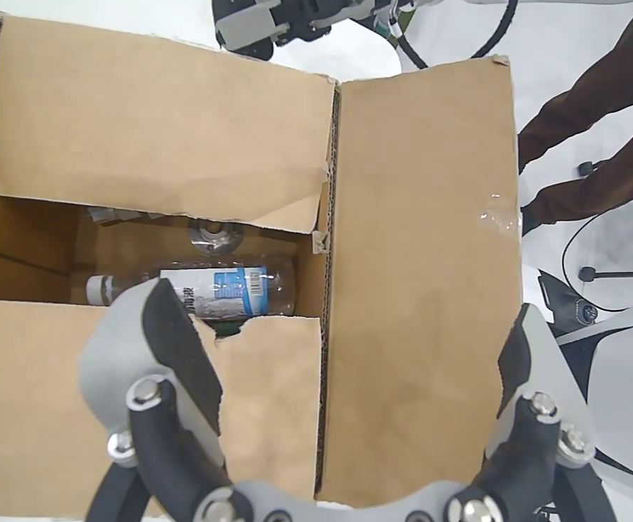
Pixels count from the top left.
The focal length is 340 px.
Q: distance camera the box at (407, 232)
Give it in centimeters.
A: It's roughly 21.8 centimeters from the lens.
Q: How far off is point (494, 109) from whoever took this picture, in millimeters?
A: It's roughly 206 millimeters from the lens.
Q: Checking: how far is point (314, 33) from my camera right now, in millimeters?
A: Somewhere near 275 millimeters.
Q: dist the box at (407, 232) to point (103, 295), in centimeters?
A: 27.7 centimeters or so.
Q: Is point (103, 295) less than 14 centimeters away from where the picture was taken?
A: No.
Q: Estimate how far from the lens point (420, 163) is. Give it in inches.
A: Depth: 8.7 inches.
